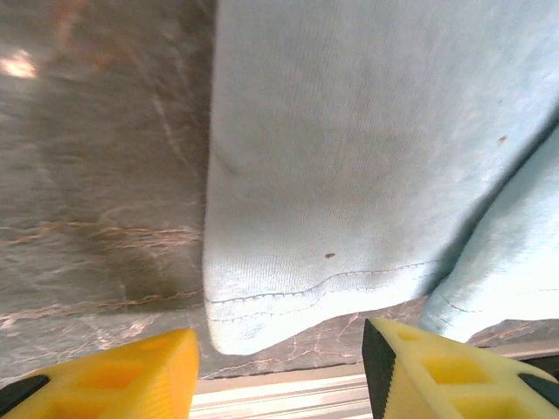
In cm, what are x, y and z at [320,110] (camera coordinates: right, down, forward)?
(0.9, -1.9, 6.5)

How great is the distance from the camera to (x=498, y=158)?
0.081 m

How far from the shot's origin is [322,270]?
0.307 feet

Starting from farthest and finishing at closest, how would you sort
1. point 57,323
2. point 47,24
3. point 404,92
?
point 57,323 → point 404,92 → point 47,24

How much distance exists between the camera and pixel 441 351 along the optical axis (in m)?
0.068

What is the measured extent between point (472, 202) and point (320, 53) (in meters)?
0.060

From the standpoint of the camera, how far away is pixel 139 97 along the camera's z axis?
5.6 centimetres

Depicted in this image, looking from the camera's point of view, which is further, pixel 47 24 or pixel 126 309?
pixel 126 309

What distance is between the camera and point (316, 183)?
77 millimetres

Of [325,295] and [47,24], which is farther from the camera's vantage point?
[325,295]

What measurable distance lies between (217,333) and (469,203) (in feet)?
0.257

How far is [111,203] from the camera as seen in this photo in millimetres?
70

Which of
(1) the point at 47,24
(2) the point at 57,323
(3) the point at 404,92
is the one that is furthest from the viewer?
(2) the point at 57,323

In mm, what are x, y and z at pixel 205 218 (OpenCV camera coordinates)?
(-16, 2, 78)

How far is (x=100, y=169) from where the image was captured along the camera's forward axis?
64 mm

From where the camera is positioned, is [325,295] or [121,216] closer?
[121,216]

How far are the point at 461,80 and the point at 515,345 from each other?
21.4 centimetres

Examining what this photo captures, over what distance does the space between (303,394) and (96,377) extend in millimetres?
148

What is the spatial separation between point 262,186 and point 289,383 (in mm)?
132

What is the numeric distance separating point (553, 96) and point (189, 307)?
0.104 metres

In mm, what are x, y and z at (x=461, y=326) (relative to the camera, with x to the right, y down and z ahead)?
(60, 37, 109)

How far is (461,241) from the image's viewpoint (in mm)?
101

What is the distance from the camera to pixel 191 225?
0.079 m
